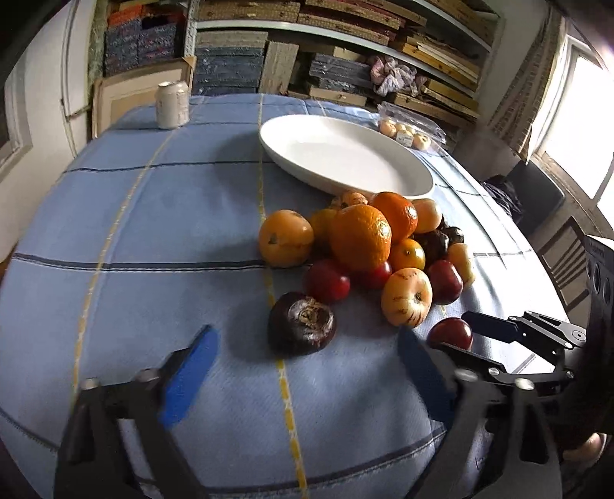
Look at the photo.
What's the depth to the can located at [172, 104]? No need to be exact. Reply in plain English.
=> About 12 inches.
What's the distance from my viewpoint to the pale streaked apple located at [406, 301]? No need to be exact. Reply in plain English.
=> Approximately 6 inches.
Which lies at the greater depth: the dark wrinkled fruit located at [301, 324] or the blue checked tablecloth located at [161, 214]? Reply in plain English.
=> The blue checked tablecloth is farther.
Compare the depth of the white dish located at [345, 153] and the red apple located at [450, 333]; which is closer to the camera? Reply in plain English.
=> The red apple, by the look of it.
